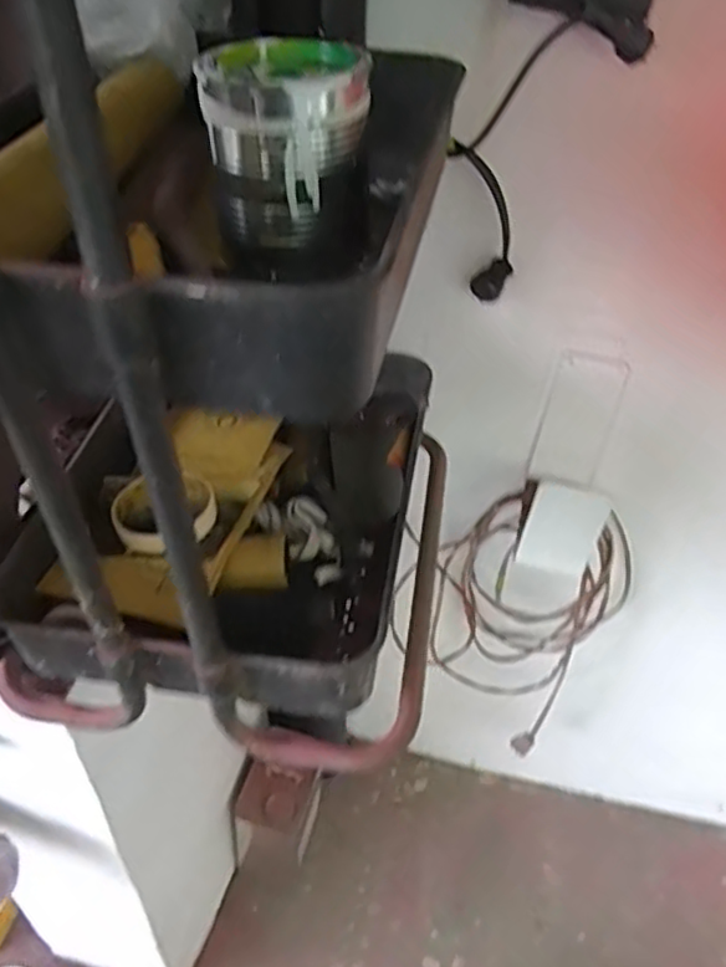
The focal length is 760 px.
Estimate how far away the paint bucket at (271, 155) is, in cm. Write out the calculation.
Edges: (282, 37), (282, 250)
True size ~ 12.7 cm
Size in pixels = 250 - 37 = 213 px
Distance from the camera = focal length * true size / size in pixels = 760 * 12.7 / 213 = 45.3 cm
